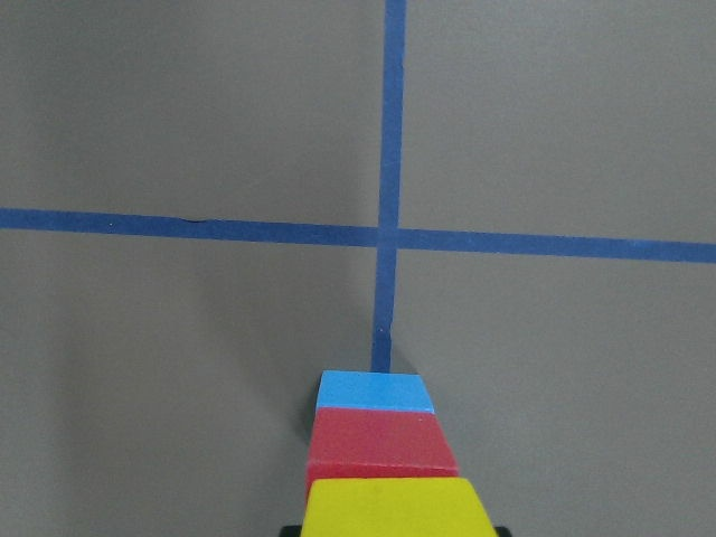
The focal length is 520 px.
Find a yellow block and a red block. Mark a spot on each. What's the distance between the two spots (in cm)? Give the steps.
Yellow block: pixel (382, 506), depth ≈ 14.4 cm
Red block: pixel (356, 442), depth ≈ 18.7 cm
Difference in the image plane ≈ 0.8 cm
Depth difference = 18.7 − 14.4 = 4.3 cm
Straight-line distance = √(difference in the image plane² + depth difference²) = √(0.8² + 4.3²) = 4.4 cm
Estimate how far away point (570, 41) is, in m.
0.249
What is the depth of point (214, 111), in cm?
25.1
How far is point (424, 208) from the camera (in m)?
0.257
